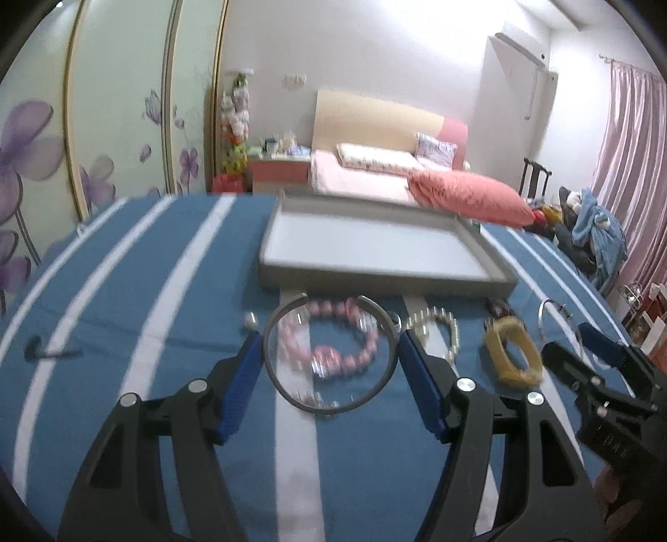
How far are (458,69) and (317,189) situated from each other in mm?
1973

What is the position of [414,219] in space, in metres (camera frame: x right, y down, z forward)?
(0.144, -0.093, 0.434)

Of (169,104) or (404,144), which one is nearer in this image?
(169,104)

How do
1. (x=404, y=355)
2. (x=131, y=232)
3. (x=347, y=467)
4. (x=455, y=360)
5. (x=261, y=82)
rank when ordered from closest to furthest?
(x=404, y=355)
(x=347, y=467)
(x=455, y=360)
(x=131, y=232)
(x=261, y=82)

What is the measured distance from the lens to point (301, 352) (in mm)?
197

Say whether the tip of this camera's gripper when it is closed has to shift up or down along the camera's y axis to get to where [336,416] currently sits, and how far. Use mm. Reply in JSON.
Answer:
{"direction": "down", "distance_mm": 70}

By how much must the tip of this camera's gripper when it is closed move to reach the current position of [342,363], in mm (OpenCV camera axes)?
(7, 37, 63)

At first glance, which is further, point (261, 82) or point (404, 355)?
point (261, 82)

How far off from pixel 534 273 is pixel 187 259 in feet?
1.88

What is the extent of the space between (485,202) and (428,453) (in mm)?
1354

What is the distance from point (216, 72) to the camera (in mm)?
1479

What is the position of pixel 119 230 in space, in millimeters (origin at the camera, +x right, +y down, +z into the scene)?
(-356, -69, 311)

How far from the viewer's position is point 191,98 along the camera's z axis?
4.144 feet

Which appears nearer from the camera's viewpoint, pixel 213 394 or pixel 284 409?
pixel 213 394

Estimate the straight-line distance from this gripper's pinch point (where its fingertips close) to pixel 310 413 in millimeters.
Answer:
76

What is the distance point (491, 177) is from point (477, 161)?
0.30 metres

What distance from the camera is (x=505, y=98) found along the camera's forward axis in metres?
1.81

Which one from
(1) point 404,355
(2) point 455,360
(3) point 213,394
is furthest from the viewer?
(2) point 455,360

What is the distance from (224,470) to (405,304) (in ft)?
0.76

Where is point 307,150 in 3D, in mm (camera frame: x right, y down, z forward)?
(-213, -1011, 1955)

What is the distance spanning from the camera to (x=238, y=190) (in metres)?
1.83

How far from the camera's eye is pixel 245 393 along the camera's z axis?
8.2 centimetres

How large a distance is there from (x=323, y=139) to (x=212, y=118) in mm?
985

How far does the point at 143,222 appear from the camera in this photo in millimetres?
338

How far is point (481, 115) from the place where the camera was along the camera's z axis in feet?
6.38

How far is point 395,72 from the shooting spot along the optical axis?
1.71 meters

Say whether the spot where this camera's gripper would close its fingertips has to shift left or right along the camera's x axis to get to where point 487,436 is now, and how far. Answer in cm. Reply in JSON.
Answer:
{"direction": "right", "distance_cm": 4.1}
